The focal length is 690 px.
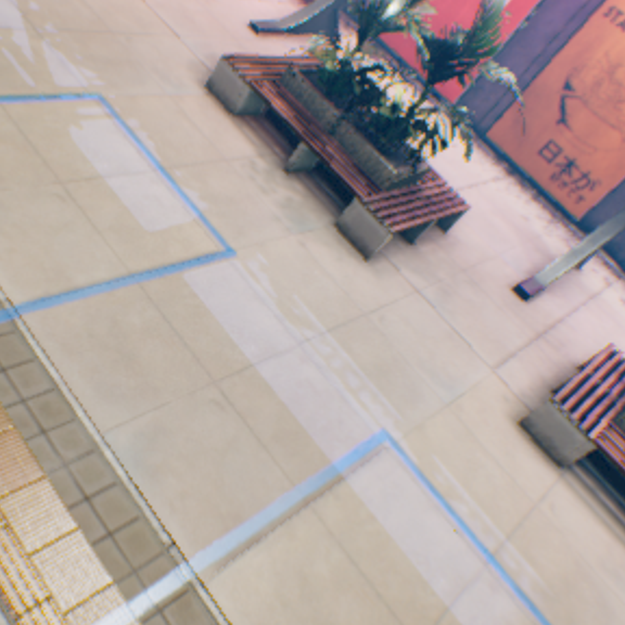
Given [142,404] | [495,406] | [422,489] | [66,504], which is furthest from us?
[495,406]

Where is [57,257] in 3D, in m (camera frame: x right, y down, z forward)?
(-2.69, -0.58, 6.91)

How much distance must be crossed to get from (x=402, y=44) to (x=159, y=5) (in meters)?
6.31

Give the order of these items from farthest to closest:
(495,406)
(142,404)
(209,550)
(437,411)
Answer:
(495,406), (437,411), (142,404), (209,550)

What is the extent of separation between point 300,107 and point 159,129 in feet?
8.22

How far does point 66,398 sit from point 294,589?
2.59 meters

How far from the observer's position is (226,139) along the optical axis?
10.5 meters

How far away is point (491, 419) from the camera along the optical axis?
9479mm

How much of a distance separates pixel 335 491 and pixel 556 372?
5.51 meters

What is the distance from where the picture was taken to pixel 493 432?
931cm

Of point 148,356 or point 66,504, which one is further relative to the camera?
point 148,356

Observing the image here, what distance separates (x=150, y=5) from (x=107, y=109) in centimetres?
401

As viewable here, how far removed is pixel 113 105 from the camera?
30.9 feet

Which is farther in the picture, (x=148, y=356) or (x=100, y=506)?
(x=148, y=356)

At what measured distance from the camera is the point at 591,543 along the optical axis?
891 cm

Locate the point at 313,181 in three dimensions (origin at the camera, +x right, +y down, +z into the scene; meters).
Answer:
(-0.09, -2.04, 11.17)

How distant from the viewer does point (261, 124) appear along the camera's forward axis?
11.5 m

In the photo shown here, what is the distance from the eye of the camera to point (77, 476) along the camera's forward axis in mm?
5448

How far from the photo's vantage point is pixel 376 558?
22.2 ft

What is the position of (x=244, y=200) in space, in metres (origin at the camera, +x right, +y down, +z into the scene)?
(-1.02, -1.53, 9.67)

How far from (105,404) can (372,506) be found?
2919mm

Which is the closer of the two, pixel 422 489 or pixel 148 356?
pixel 148 356

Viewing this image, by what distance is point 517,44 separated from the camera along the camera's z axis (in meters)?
15.6
